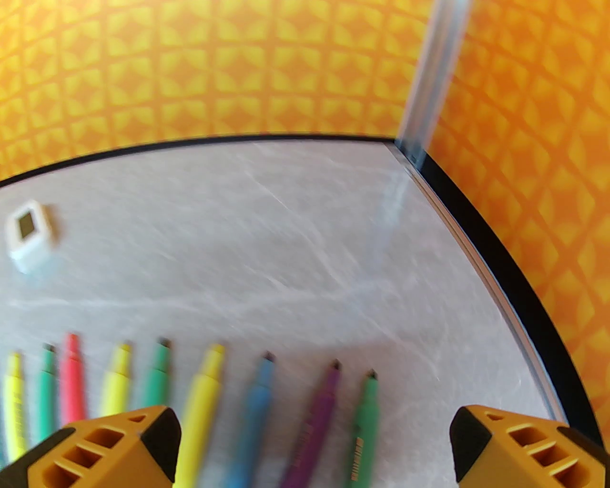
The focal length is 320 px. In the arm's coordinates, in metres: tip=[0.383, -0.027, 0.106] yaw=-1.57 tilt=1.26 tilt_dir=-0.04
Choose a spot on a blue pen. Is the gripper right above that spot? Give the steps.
Blue pen: pixel (240, 476)
Spot straight below the gripper: (286, 463)
Error right in the image ≈ -0.026 m
Error up in the image ≈ -0.012 m
Image right, in the arm's axes = (cos(yaw), sin(yaw)) = (cos(-1.57), sin(-1.57)) = (0.001, -1.000)
Image up, in the arm's axes = (-sin(yaw), cos(yaw)) = (1.000, 0.001)
Move = error right · image right + error up · image up = -0.026 · (0.001, -1.000) + (-0.012) · (1.000, 0.001) = (-0.012, 0.026) m
New position = tip + move = (0.383, -0.027) + (-0.012, 0.026) = (0.371, -0.001) m
Distance to move = √((-0.012)² + 0.026²) = 0.029 m
Lined up (within 0.02 m)? 0.029 ≥ 0.02, so no
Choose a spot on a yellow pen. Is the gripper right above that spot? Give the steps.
Yellow pen: pixel (206, 387)
Spot straight below the gripper: (286, 463)
Error right in the image ≈ -0.050 m
Error up in the image ≈ 0.041 m
Image right, in the arm's axes = (cos(yaw), sin(yaw)) = (cos(-1.57), sin(-1.57)) = (0.001, -1.000)
Image up, in the arm's axes = (-sin(yaw), cos(yaw)) = (1.000, 0.001)
Move = error right · image right + error up · image up = -0.050 · (0.001, -1.000) + 0.041 · (1.000, 0.001) = (0.041, 0.050) m
New position = tip + move = (0.383, -0.027) + (0.041, 0.050) = (0.424, 0.023) m
Distance to move = √(0.041² + 0.050²) = 0.065 m
Lined up (within 0.02 m)? 0.065 ≥ 0.02, so no
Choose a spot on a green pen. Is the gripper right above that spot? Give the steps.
Green pen: pixel (367, 414)
Spot straight below the gripper: (286, 463)
Error right in the image ≈ 0.047 m
Error up in the image ≈ 0.031 m
Image right, in the arm's axes = (cos(yaw), sin(yaw)) = (cos(-1.57), sin(-1.57)) = (0.001, -1.000)
Image up, in the arm's axes = (-sin(yaw), cos(yaw)) = (1.000, 0.001)
Move = error right · image right + error up · image up = 0.047 · (0.001, -1.000) + 0.031 · (1.000, 0.001) = (0.031, -0.047) m
New position = tip + move = (0.383, -0.027) + (0.031, -0.047) = (0.414, -0.074) m
Distance to move = √(0.031² + (-0.047)²) = 0.056 m
Lined up (within 0.02 m)? 0.056 ≥ 0.02, so no
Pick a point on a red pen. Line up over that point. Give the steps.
Red pen: pixel (70, 368)
Spot straight below the gripper: (286, 463)
Error right in the image ≈ -0.153 m
Error up in the image ≈ 0.033 m
Image right, in the arm's axes = (cos(yaw), sin(yaw)) = (cos(-1.57), sin(-1.57)) = (0.001, -1.000)
Image up, in the arm's axes = (-sin(yaw), cos(yaw)) = (1.000, 0.001)
Move = error right · image right + error up · image up = -0.153 · (0.001, -1.000) + 0.033 · (1.000, 0.001) = (0.033, 0.153) m
New position = tip + move = (0.383, -0.027) + (0.033, 0.153) = (0.416, 0.126) m
Distance to move = √(0.033² + 0.153²) = 0.157 m
Already lined up (within 0.02 m)? 0.157 ≥ 0.02, so no
